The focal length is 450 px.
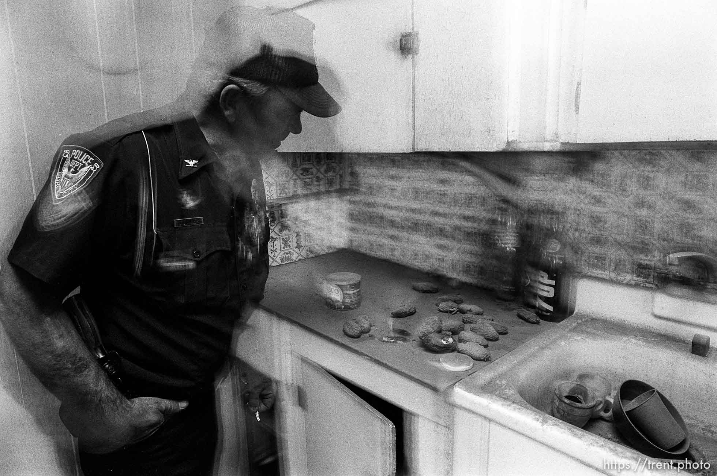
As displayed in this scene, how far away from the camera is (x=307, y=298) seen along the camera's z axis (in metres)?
1.30

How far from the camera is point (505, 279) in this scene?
49.4 inches

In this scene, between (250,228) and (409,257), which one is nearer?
(250,228)

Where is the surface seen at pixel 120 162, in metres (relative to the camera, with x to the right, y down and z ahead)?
(-0.39, -0.12, 0.73)

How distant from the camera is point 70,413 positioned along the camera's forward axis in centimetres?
74

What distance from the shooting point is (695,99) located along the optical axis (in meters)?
0.71

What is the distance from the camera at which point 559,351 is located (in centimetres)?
96

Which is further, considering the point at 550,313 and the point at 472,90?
the point at 550,313

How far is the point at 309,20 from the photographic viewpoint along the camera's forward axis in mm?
1009

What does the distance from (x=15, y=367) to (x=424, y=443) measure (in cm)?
71

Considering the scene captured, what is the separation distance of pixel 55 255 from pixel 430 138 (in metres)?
0.75

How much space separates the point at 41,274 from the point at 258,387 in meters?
0.70

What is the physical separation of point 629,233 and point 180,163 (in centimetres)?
96

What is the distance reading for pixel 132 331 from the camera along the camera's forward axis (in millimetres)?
825

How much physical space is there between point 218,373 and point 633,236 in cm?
96

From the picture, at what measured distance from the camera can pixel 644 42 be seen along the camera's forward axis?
745 millimetres

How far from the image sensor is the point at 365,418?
94 centimetres

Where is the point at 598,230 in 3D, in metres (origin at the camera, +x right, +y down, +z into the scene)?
(0.57, -0.02, 1.06)

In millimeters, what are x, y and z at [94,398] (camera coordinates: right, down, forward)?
(-438, 266, 747)

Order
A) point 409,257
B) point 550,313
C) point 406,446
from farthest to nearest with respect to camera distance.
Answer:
point 409,257 → point 550,313 → point 406,446

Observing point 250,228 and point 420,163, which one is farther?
point 420,163

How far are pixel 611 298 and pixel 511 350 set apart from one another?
0.30m

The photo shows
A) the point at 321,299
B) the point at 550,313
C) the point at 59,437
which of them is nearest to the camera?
the point at 59,437
